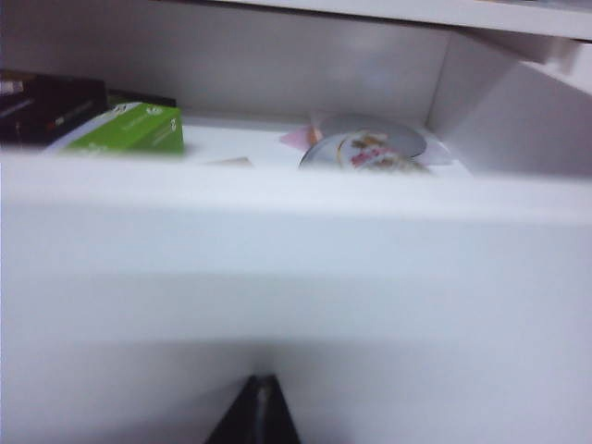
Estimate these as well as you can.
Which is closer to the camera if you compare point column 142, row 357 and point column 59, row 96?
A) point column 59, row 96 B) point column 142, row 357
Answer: B)
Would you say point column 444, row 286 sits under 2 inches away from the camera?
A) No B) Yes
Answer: A)
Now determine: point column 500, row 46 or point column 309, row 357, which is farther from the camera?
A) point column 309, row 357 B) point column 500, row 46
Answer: B)
